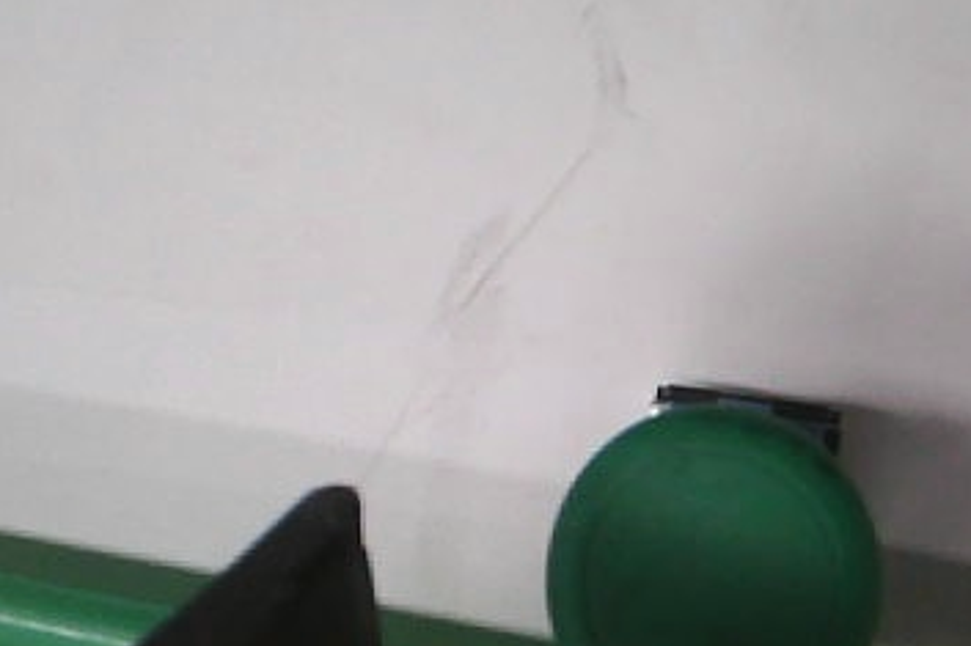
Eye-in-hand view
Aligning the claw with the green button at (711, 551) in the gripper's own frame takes 0.1 cm to the left and 2.1 cm down.
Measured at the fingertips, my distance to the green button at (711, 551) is 4.0 cm.
